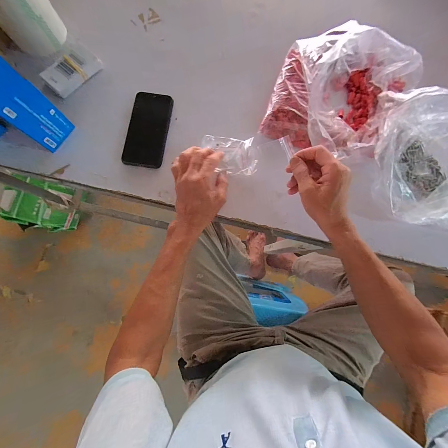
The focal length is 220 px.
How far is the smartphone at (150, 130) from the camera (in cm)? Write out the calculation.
Opposite edges: (154, 93), (139, 166)
Physical size parallel to the image plane ≈ 15.0 cm
Size in pixels = √((154 - 139)² + (166 - 93)²) = 75 px
Depth = focal length × physical size / size in pixels = 220 × 15.0 / 75 = 44.0 cm
